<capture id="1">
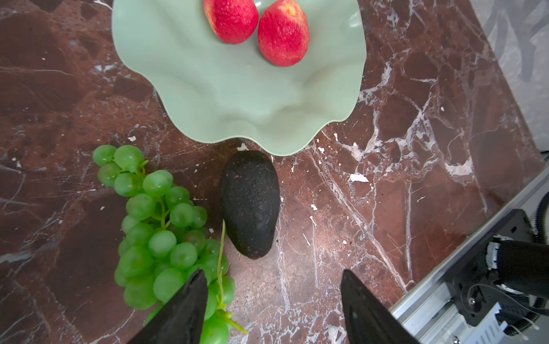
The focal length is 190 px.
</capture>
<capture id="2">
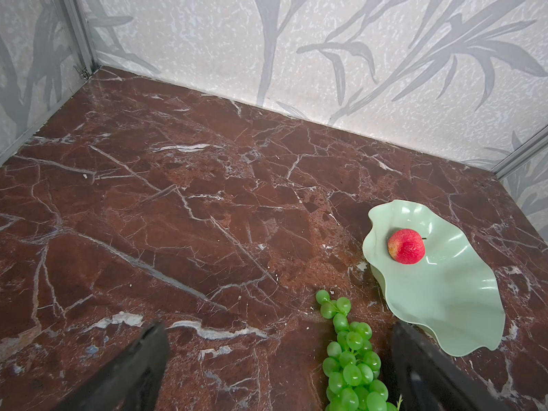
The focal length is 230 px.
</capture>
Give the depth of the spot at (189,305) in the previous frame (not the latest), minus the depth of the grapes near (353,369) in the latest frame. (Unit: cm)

-16.7 cm

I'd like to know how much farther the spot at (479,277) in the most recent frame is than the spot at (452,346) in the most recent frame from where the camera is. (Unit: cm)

8.3 cm

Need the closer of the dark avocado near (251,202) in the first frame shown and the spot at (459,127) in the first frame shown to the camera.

The dark avocado near (251,202) in the first frame shown

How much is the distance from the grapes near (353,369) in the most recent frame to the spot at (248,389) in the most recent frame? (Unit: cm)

11.6 cm

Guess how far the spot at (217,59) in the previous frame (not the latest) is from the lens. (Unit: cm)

21.6 cm

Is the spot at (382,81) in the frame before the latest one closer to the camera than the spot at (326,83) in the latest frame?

Yes

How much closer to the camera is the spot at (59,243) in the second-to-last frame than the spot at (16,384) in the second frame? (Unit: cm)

5.2 cm

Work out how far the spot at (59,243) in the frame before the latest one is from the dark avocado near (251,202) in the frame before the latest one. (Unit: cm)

16.7 cm

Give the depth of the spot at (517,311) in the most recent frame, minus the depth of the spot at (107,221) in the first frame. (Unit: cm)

24.3 cm

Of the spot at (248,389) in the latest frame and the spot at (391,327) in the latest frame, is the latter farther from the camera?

Yes

